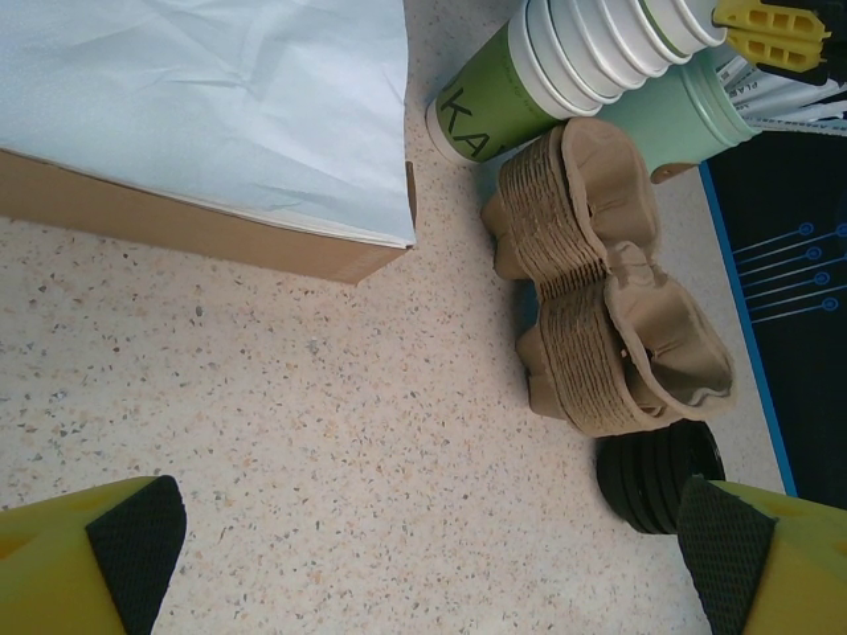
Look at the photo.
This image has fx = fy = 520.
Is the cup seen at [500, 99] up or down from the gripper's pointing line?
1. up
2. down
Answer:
1.
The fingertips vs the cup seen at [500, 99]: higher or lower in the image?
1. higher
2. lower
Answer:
2.
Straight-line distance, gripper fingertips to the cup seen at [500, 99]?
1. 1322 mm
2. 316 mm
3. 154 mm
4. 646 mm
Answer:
2.
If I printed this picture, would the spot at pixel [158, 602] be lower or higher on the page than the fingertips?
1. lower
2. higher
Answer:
1.
